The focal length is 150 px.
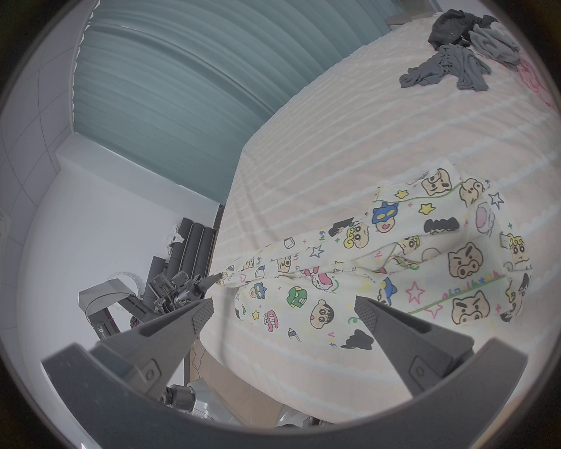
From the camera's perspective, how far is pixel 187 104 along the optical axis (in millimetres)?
1064

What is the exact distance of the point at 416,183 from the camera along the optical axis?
0.188m

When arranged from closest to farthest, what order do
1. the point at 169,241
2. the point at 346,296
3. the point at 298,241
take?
the point at 346,296, the point at 298,241, the point at 169,241

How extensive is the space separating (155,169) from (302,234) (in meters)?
2.369

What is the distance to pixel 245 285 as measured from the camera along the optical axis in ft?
1.318

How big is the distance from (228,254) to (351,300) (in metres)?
0.533

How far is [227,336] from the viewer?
407mm

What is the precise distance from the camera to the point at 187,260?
69.36 inches

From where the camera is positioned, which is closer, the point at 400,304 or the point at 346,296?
the point at 400,304

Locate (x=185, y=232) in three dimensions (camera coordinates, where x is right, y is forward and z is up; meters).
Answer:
(-1.296, 1.880, -0.108)

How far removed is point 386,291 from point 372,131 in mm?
356

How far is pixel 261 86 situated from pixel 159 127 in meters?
1.184

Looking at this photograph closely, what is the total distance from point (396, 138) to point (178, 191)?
8.025 ft

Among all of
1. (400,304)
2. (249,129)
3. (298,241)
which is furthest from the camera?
(249,129)

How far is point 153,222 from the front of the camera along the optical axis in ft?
5.421

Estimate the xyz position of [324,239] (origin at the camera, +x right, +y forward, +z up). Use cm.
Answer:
(8.7, 28.5, -3.0)

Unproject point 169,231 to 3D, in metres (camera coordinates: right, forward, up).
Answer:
(-1.512, 1.788, -0.099)

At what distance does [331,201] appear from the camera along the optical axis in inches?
12.82

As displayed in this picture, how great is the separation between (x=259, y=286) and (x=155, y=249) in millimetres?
2010

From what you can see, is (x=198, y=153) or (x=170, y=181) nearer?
(x=198, y=153)

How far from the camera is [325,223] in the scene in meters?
0.315

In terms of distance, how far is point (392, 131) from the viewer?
0.842 ft

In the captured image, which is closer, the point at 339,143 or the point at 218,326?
the point at 339,143
